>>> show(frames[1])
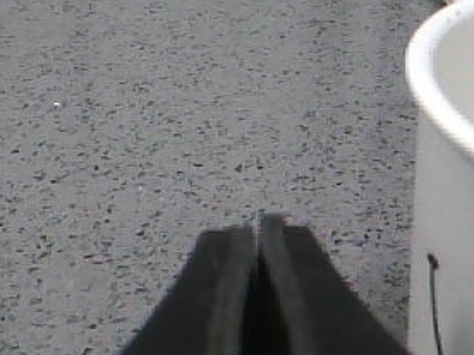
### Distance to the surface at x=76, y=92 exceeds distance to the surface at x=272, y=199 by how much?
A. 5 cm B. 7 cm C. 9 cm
B.

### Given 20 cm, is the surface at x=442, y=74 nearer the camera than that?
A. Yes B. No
A.

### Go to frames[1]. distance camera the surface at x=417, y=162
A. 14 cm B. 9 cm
A.

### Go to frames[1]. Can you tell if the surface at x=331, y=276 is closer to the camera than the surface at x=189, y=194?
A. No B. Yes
B.

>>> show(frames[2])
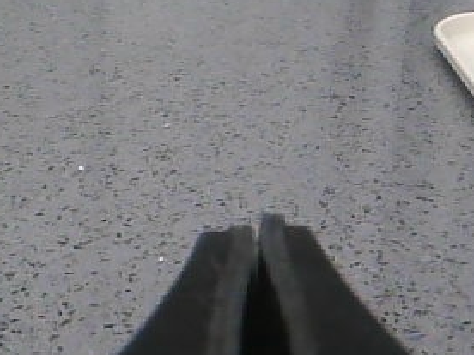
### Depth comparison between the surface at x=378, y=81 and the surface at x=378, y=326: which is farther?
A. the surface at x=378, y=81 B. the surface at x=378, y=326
A.

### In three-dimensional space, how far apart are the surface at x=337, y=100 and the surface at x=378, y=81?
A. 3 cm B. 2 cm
A.

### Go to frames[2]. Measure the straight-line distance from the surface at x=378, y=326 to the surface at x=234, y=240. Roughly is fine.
3 cm

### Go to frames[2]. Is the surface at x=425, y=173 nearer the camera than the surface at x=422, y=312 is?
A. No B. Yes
A.

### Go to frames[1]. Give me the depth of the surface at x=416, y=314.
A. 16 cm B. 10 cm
A.

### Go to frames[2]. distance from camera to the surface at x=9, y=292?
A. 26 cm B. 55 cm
A.

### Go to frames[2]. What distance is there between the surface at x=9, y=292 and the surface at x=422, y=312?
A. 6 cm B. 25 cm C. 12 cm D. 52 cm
C.

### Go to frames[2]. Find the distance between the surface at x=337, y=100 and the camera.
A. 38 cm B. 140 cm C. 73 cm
A.

